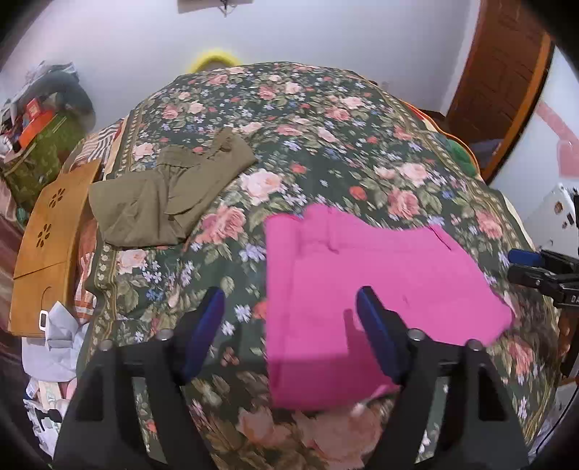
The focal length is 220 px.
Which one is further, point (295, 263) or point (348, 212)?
point (348, 212)

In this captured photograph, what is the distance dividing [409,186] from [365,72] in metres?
1.525

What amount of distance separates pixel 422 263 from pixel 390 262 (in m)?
0.035

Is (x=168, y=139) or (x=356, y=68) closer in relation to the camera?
(x=168, y=139)

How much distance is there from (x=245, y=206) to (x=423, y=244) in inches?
8.13

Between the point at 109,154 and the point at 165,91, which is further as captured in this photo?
the point at 165,91

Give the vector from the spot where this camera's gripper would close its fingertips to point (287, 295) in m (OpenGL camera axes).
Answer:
(-0.002, -0.016, -0.045)

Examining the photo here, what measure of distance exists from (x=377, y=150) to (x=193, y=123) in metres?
0.424

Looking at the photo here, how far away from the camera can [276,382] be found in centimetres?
12.6

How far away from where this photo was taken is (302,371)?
126 mm

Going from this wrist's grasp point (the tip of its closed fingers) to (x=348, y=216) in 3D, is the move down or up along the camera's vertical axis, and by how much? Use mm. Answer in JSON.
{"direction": "up", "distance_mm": 53}

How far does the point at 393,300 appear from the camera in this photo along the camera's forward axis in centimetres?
16.2

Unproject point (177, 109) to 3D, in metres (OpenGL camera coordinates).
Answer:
(-0.295, 0.324, -0.460)

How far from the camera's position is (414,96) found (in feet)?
4.992

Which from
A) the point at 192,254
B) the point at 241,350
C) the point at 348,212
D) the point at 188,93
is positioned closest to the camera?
the point at 241,350

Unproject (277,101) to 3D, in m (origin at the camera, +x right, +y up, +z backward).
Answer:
(-0.035, 0.345, -0.507)

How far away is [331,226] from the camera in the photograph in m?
0.222

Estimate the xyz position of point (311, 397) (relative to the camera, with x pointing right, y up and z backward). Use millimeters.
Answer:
(13, -105, -113)

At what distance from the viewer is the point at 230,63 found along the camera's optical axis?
101.2 cm

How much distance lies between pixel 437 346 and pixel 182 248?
33.9cm

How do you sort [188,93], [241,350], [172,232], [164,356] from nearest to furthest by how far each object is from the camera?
[164,356], [241,350], [172,232], [188,93]

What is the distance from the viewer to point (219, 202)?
0.871ft

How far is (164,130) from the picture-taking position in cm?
42.9

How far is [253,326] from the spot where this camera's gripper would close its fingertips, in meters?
0.064

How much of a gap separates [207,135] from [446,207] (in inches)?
20.00

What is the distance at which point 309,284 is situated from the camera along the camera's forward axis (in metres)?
0.180

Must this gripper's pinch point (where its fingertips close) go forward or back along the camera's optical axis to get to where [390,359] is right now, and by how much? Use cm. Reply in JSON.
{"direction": "back", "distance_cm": 6.4}
